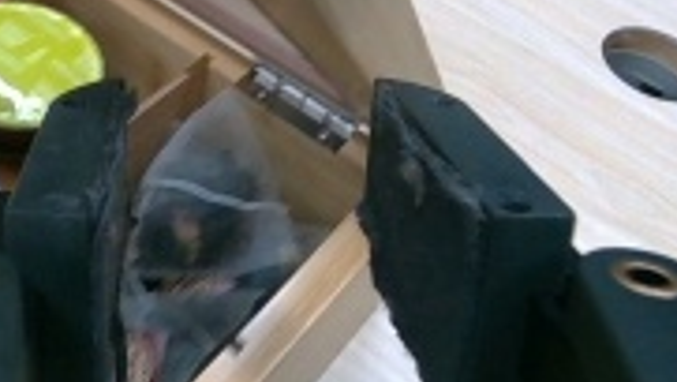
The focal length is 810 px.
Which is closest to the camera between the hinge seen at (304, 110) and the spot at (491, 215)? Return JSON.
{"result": "spot at (491, 215)"}
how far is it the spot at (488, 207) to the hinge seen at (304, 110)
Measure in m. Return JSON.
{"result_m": 0.178}
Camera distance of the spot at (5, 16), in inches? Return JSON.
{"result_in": 9.8}
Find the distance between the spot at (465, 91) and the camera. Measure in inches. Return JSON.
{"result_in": 15.0}
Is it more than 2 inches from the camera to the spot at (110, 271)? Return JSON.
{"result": true}
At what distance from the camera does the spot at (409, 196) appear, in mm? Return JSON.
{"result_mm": 93}
